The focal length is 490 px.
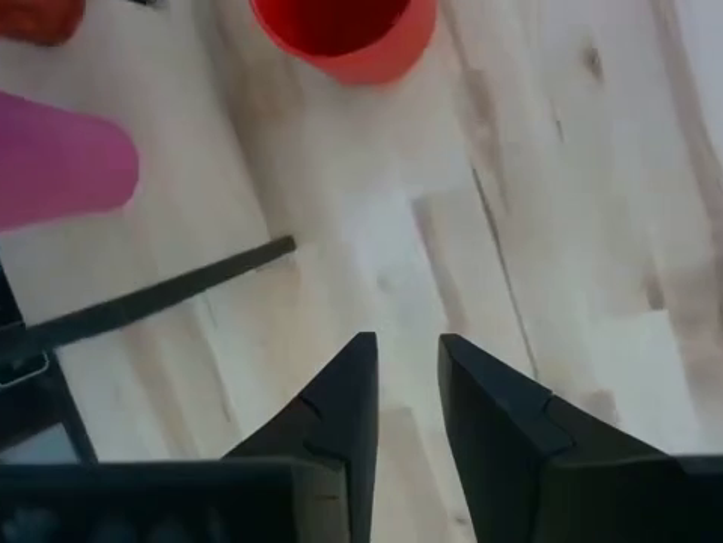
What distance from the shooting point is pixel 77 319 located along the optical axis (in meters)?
0.18

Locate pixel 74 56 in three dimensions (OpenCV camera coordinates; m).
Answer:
(-0.181, -0.135, 0.309)

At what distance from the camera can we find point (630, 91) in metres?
0.28

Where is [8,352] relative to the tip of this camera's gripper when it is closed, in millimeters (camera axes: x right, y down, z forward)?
(-143, 11, 73)

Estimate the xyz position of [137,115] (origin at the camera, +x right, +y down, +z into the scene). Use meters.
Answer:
(-0.139, -0.097, 0.306)

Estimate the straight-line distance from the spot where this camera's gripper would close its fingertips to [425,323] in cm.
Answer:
22.9

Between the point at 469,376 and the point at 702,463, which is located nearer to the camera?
the point at 702,463

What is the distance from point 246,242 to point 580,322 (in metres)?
0.22

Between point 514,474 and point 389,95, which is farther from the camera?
point 389,95

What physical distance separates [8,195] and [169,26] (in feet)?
0.45

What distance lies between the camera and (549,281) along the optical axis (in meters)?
0.31

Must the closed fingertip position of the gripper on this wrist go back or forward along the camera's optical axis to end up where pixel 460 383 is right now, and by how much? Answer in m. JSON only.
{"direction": "back", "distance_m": 0.017}

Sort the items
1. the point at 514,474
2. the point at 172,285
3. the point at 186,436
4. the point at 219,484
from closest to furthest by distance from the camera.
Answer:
the point at 219,484 → the point at 514,474 → the point at 172,285 → the point at 186,436

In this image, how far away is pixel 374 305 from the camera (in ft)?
1.12

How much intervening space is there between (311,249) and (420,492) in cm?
19.4

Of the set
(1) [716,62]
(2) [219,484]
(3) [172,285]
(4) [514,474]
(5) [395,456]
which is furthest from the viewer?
(5) [395,456]

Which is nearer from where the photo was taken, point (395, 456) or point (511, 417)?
point (511, 417)

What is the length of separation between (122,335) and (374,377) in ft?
1.20

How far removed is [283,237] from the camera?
1.104 ft

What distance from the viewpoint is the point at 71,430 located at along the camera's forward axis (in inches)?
16.44

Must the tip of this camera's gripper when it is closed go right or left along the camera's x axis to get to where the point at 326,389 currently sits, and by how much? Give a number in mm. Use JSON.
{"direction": "left", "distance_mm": 18}

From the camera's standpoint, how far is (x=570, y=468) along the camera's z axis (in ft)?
0.18

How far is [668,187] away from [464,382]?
26.8 centimetres

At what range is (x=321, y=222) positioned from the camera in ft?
1.12

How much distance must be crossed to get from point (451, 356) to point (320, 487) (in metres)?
0.06

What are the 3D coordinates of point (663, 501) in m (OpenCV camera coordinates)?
(0.026, 0.020, 0.041)

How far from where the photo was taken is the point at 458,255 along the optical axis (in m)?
0.32
